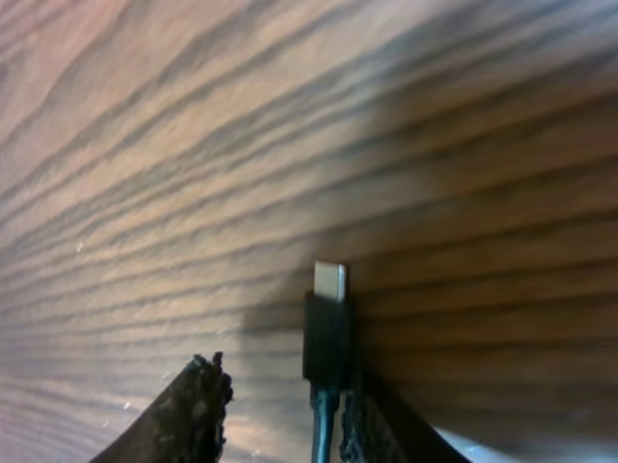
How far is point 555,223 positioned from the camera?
74 millimetres

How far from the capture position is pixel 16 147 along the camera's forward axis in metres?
0.139

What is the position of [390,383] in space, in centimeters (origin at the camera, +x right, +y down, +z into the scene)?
(1.9, 3.5, 9.7)

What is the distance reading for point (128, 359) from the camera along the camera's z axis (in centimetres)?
14.0

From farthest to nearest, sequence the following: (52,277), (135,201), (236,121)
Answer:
1. (52,277)
2. (135,201)
3. (236,121)

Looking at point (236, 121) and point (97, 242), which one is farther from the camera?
point (97, 242)

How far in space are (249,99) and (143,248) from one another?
0.057 m

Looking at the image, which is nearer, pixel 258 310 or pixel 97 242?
pixel 258 310

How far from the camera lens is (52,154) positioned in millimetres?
131

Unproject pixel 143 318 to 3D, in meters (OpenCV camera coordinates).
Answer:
(-0.053, 0.028, 0.130)

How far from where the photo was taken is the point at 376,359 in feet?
0.317

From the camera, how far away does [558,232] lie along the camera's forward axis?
0.074m

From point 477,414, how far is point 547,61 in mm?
69

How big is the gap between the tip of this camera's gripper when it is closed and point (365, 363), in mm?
18

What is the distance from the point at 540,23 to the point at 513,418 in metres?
0.074

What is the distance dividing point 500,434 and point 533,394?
0.040 ft

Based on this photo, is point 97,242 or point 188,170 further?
point 97,242

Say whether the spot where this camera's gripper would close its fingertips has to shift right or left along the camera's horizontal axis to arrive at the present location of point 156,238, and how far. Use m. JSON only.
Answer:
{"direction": "left", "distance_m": 0.040}

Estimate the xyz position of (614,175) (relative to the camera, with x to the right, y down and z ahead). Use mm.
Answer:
(49, -9, 69)

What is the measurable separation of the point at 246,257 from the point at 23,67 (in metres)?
0.097

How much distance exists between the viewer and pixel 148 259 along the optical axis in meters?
0.123

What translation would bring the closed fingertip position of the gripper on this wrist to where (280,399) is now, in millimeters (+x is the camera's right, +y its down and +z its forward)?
(-4, 11, 18)

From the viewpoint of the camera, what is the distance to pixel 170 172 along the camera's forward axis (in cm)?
11.0

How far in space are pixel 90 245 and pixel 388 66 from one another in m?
0.108

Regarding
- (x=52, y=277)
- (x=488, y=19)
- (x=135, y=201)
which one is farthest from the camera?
(x=52, y=277)

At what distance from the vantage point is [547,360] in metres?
0.080

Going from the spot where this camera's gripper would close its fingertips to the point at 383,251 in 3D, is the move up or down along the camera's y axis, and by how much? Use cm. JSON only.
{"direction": "up", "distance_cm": 3.0}
